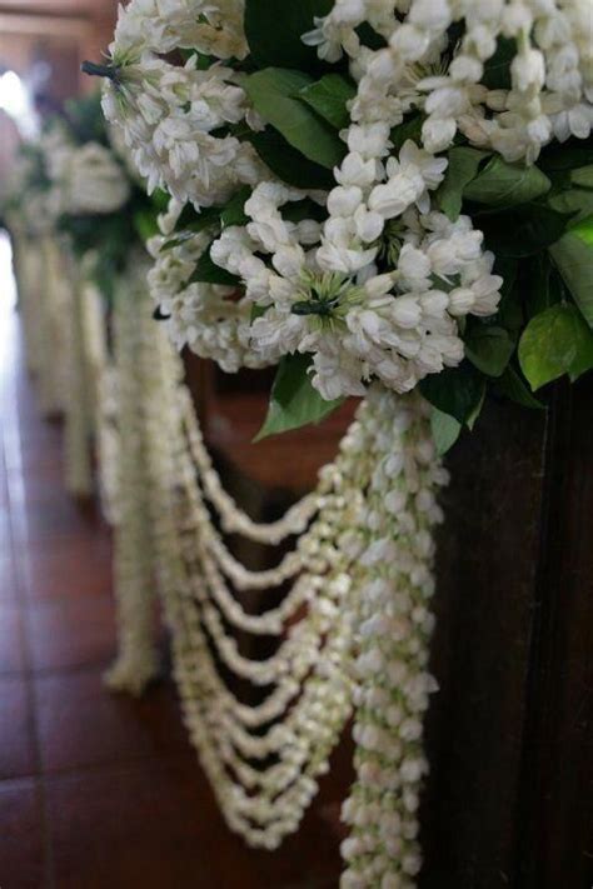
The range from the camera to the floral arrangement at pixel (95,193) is 207.8 centimeters.
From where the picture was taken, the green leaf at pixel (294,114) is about 106.6 centimeters away.
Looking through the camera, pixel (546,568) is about 122.7 centimeters away.
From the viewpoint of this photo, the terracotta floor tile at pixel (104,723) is 207.8 centimeters away.
